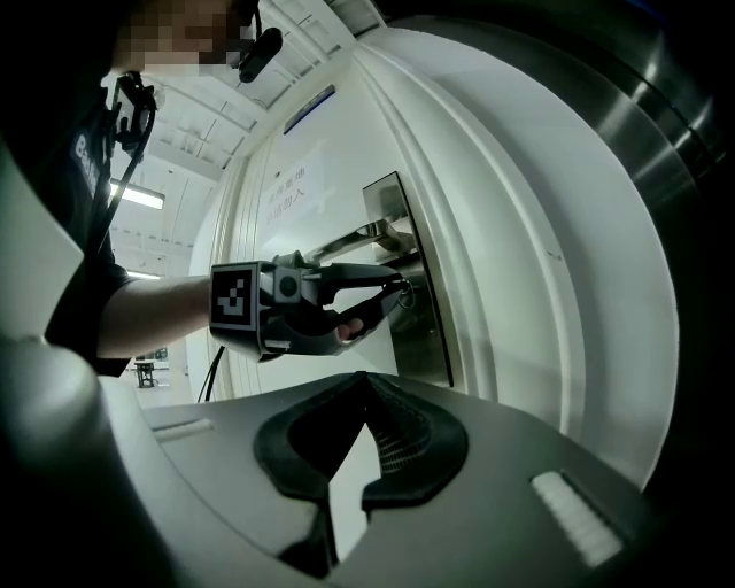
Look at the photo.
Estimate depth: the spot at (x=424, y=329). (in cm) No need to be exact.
Its depth is about 20cm.
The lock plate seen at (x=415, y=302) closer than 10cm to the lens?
No.
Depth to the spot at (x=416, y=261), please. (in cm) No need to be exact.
Around 22cm.
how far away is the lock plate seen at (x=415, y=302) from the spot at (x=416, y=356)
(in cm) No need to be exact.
Approximately 7cm.
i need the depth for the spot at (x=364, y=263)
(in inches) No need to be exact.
Close to 11in.
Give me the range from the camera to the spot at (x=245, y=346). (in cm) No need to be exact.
Looks like 12cm.
